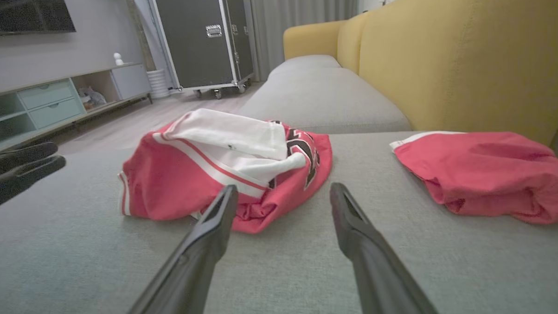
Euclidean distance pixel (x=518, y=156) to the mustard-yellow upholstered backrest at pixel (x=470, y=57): 33.5 cm
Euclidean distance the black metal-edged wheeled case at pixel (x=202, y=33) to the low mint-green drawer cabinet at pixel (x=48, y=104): 149.9 cm
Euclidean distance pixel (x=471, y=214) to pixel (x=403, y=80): 63.5 cm
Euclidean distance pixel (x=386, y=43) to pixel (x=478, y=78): 52.4 cm
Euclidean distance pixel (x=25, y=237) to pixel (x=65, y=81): 230.7 cm
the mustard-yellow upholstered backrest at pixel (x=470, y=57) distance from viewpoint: 48.0 cm
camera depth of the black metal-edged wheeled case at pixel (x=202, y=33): 245.0 cm
